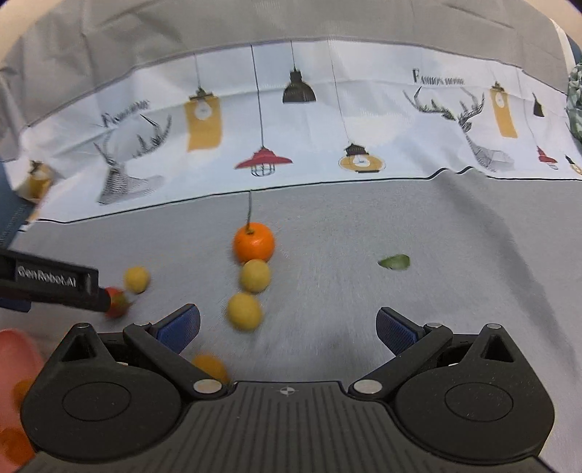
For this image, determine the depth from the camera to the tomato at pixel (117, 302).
211 millimeters
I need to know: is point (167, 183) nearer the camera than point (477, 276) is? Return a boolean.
false
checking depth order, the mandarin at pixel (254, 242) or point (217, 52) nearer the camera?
the mandarin at pixel (254, 242)
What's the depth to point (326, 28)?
369 millimeters
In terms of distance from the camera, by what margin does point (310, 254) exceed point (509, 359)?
191 millimeters
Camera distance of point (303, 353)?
184 millimeters
